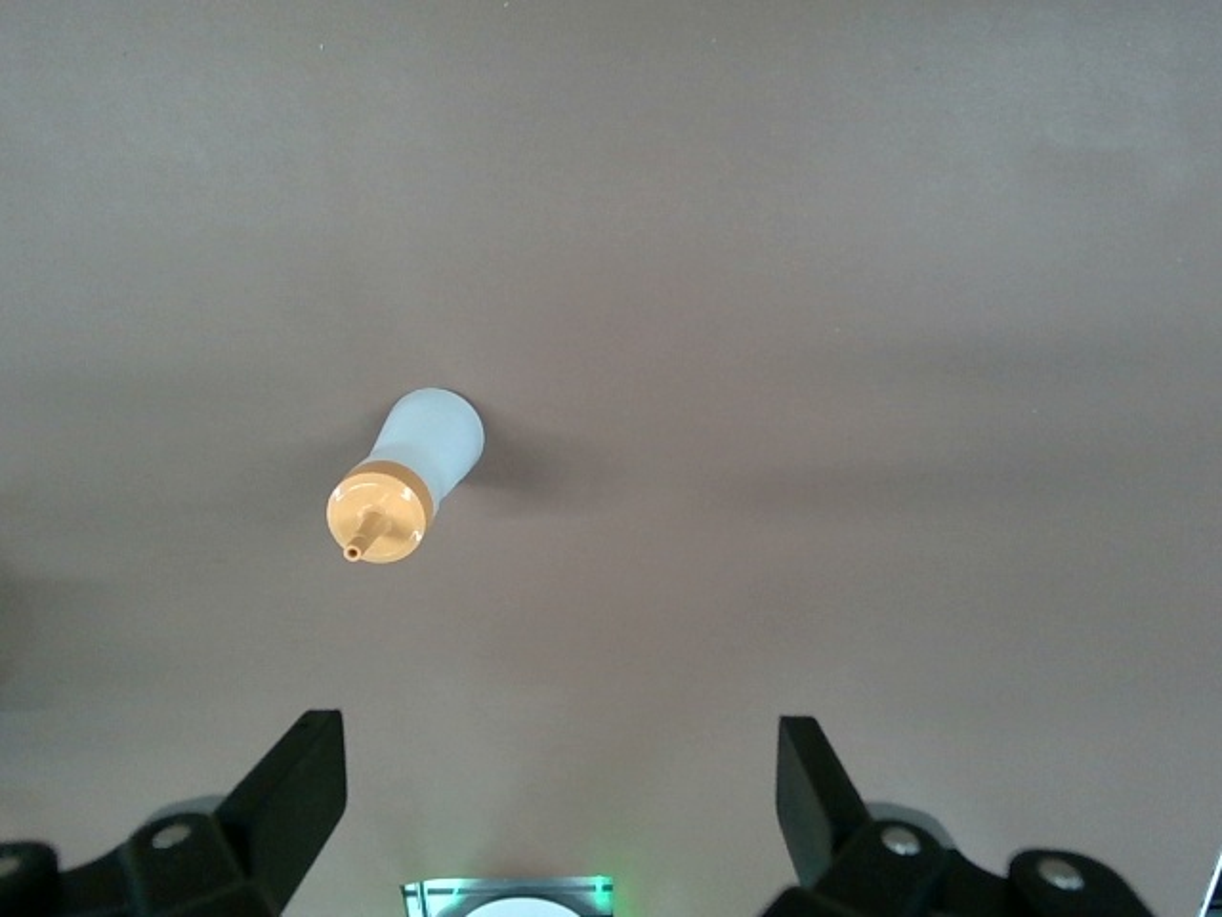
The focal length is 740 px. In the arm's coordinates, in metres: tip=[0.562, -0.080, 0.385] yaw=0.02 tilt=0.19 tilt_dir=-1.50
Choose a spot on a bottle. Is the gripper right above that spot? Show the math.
Bottle: at (384, 505)
Spot straight below the gripper: (589, 384)
Error right in the picture ≈ -0.108 m
Error up in the picture ≈ -0.032 m
Picture right, in the arm's axes = (cos(yaw), sin(yaw)) = (cos(0.02), sin(0.02)) = (1.000, 0.020)
Picture up, in the arm's axes = (-sin(yaw), cos(yaw)) = (-0.020, 1.000)
Move = error right * picture right + error up * picture up = -0.108 * (1.000, 0.020) + (-0.032) * (-0.020, 1.000) = (-0.107, -0.034) m
Target = tip + move = (0.562, -0.080) + (-0.107, -0.034) = (0.455, -0.114) m
Distance to move = sqrt((-0.107)^2 + (-0.034)^2) = 0.112 m
Lined up (within 0.02 m)? 0.112 >= 0.02, so no
